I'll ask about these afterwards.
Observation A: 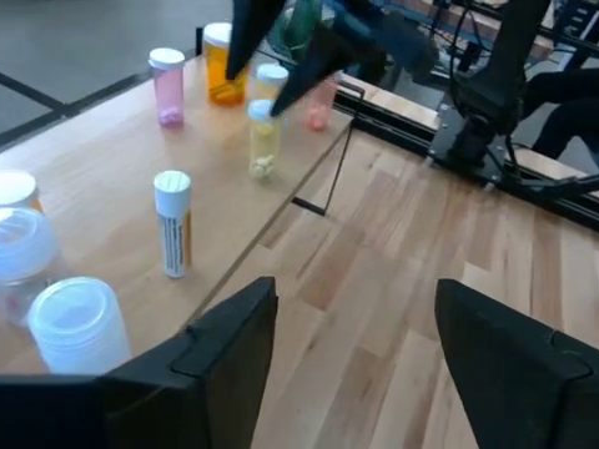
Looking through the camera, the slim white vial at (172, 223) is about 22.6 centimeters away.
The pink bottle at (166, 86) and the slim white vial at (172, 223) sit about 17.6 centimeters from each other.
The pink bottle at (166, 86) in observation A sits 35.1 centimeters from the camera.
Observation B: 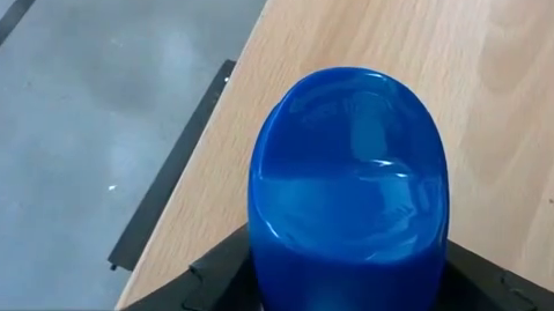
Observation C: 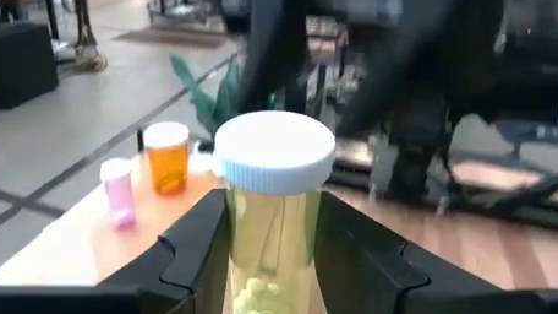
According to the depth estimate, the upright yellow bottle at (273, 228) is 9.1 centimeters from the camera.
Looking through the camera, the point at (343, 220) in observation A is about 54.9 centimeters away.
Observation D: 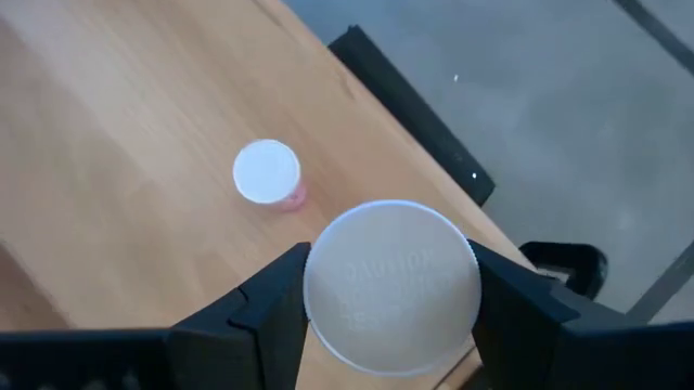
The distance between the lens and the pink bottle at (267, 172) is 14.0 centimeters.
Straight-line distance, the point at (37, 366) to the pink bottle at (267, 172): 10.7 centimeters.
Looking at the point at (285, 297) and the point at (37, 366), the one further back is the point at (285, 297).
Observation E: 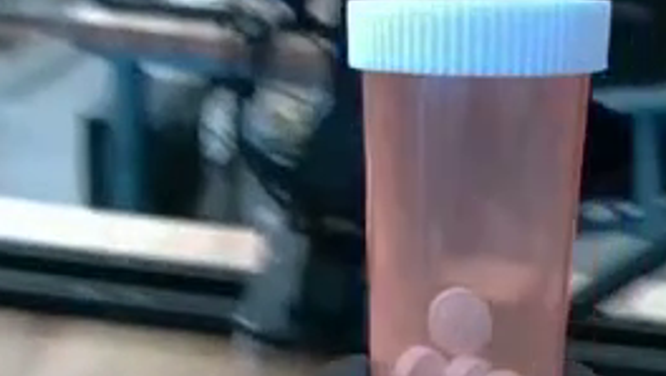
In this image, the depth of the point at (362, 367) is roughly 9.9 centimeters.
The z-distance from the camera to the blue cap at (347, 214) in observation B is 6.8 centimeters.
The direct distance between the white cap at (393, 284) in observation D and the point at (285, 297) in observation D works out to 2.8 centimeters.
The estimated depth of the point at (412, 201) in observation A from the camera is 60.5 centimeters.
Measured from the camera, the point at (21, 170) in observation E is 291.9 centimeters away.
